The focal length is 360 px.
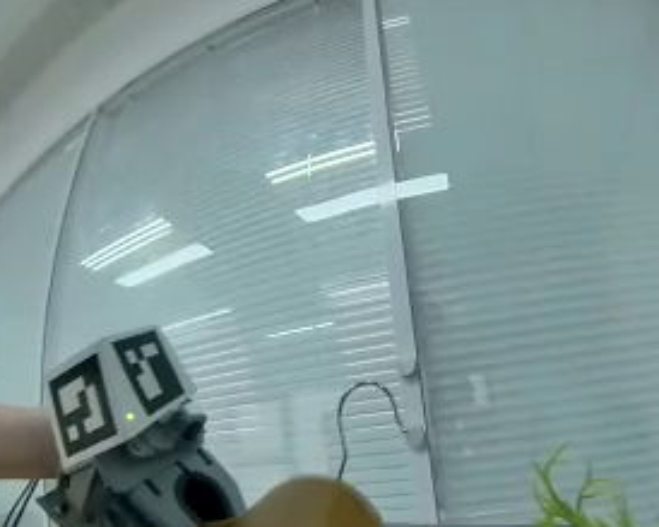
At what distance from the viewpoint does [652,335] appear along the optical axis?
38.5cm

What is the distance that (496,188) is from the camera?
0.584 m

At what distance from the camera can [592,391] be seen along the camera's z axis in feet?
1.295

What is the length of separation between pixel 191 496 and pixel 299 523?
10.6 cm

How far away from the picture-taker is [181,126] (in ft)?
3.522

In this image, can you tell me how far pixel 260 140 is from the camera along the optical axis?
0.883 metres

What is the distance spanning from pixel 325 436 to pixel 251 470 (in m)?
0.162

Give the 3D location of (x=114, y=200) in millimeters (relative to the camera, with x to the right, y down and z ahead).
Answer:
(-637, -204, 1085)

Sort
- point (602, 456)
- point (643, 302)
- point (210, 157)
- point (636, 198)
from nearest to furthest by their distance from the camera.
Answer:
1. point (602, 456)
2. point (643, 302)
3. point (636, 198)
4. point (210, 157)

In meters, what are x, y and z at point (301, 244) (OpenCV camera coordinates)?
(-0.052, -0.036, 0.707)

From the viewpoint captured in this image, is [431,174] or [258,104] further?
[258,104]

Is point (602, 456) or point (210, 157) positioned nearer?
point (602, 456)

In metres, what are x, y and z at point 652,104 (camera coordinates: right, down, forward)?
(0.583, -0.355, 0.530)

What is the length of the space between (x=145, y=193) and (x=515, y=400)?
1032 millimetres

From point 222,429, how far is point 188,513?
455 millimetres

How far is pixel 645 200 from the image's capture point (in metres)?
0.468

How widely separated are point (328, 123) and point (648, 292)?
2.294 ft

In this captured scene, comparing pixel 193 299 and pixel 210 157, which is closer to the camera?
pixel 193 299

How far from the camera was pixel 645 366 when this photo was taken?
0.373 metres

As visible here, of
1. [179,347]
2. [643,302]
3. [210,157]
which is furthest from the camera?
[210,157]

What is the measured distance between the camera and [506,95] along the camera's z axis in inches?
25.97

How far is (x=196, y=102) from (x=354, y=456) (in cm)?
106.1

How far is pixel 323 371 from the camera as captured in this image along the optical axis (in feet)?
1.925
